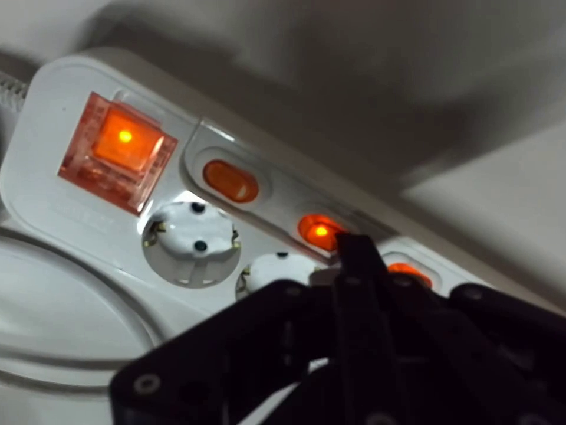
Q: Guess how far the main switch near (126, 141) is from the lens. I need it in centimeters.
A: Approximately 15.3 cm.
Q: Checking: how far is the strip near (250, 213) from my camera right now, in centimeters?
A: Estimated at 16.8 cm.
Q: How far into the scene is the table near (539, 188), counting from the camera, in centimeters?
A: Its depth is about 20.2 cm.
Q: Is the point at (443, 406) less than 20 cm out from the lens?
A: yes
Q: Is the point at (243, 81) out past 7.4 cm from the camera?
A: yes
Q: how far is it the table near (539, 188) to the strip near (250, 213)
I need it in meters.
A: Around 0.136 m.
